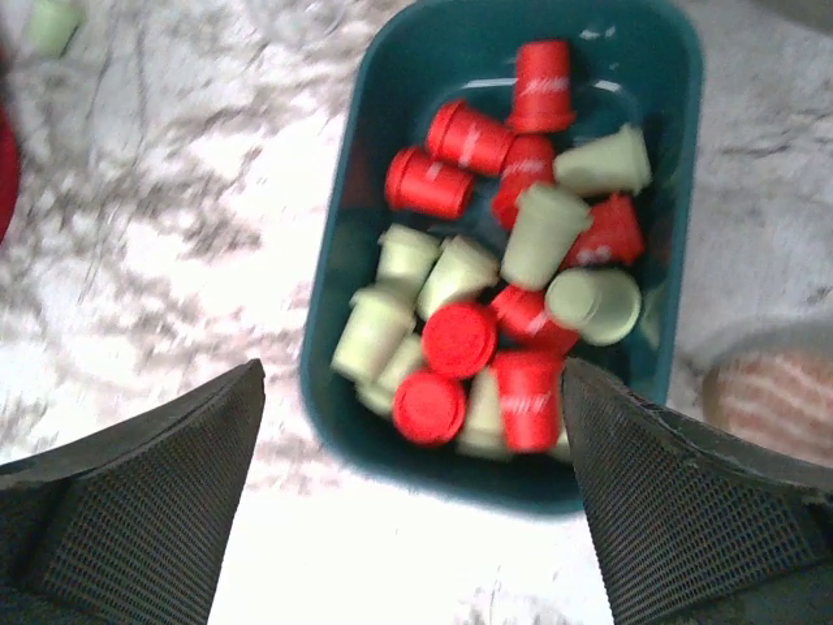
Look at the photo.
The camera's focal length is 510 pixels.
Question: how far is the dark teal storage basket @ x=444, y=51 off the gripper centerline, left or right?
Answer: Right 1.9 cm.

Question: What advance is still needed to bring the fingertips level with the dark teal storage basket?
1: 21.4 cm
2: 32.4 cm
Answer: 1

